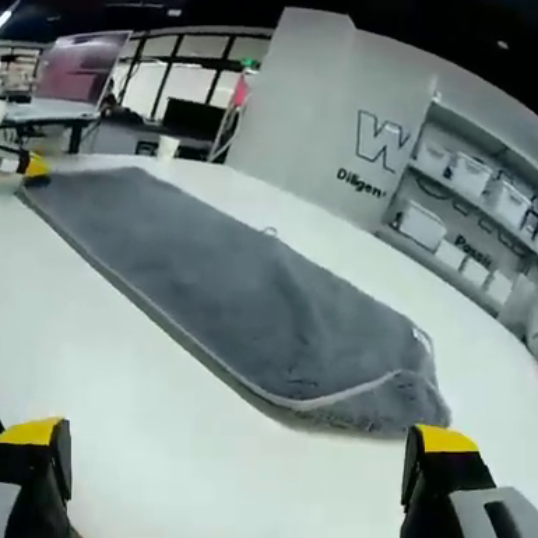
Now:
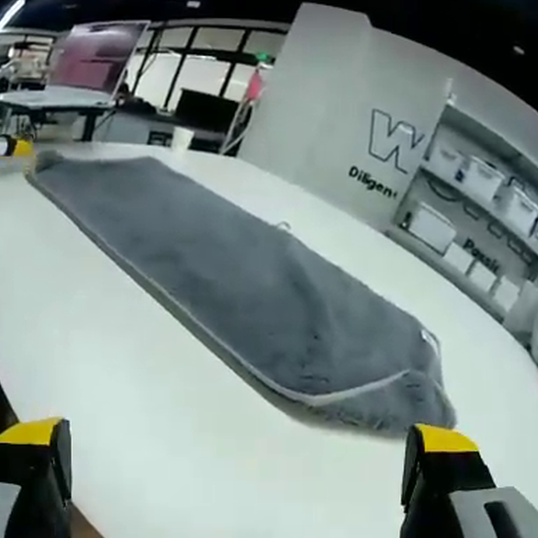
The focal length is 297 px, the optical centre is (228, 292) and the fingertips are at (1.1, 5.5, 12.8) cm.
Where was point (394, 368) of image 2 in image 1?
[385, 369]
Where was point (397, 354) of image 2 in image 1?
[389, 355]
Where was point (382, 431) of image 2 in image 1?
[373, 432]
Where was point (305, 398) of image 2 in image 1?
[292, 404]
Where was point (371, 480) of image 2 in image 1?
[364, 479]
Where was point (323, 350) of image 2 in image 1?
[311, 353]
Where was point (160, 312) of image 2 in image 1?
[146, 322]
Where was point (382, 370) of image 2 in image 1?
[373, 371]
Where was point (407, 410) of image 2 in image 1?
[399, 410]
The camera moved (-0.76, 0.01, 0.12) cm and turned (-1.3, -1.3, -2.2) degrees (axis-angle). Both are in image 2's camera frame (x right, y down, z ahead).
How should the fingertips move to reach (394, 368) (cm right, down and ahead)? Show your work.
Same point in image 1: (385, 369)
Lens distortion: too large to triangulate
Depth ≈ 27.6 cm
Right of the camera ≈ 17.8 cm
Down from the camera ≈ 8.1 cm
From the fingertips = (right, down, depth) − fingertips = (17.8, 8.1, 27.6) − (1.1, 5.5, 12.8) = (16.7, 2.6, 14.8) cm
If I closed now, would that point be between the fingertips? no
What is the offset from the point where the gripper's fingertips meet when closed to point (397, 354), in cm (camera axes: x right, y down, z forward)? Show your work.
Same point in image 1: (389, 355)
Lens distortion: too large to triangulate
Depth ≈ 30.1 cm
Right of the camera ≈ 19.7 cm
Down from the camera ≈ 7.2 cm
From the fingertips = (right, down, depth) − fingertips = (19.7, 7.2, 30.1) − (1.1, 5.5, 12.8) = (18.6, 1.7, 17.3) cm
If I closed now, would that point be between the fingertips? no
